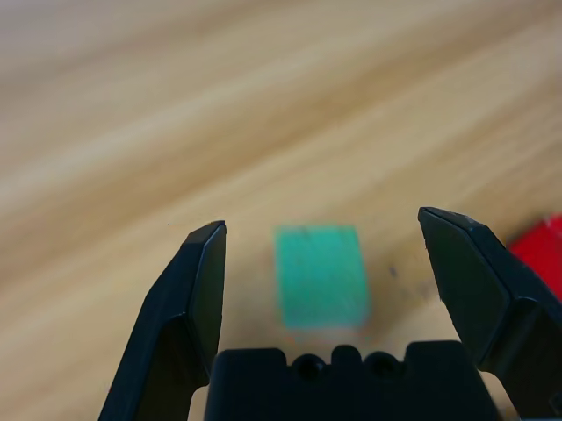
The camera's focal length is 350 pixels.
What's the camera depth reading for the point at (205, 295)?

9.1 centimeters

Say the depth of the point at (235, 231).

21.2 centimeters

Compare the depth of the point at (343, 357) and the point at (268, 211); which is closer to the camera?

the point at (343, 357)

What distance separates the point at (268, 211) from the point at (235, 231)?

2.4 centimeters

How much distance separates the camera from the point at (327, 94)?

27.9 centimeters

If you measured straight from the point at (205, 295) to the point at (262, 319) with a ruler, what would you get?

9.7 centimeters

